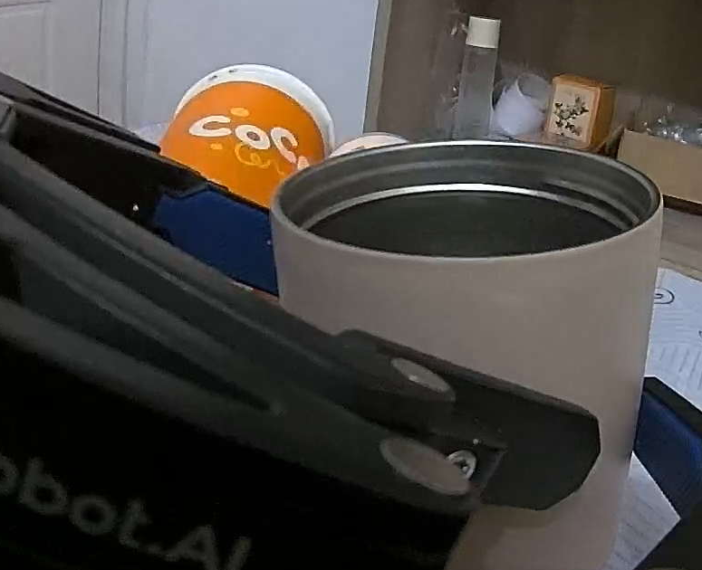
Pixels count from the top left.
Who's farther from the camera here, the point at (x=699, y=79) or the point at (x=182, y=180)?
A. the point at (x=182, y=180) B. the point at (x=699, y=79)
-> B. the point at (x=699, y=79)
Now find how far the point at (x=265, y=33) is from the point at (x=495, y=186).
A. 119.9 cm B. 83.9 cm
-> A. 119.9 cm
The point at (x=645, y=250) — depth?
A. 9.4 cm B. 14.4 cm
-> A. 9.4 cm
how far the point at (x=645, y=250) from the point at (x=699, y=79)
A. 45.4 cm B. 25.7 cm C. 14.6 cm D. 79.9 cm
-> D. 79.9 cm
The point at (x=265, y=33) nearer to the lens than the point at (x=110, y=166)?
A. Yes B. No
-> B. No
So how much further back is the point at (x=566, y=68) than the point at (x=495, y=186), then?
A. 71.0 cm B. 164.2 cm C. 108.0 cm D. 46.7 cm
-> A. 71.0 cm
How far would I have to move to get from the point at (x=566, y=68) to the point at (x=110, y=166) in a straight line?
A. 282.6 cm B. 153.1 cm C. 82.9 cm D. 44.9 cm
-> C. 82.9 cm
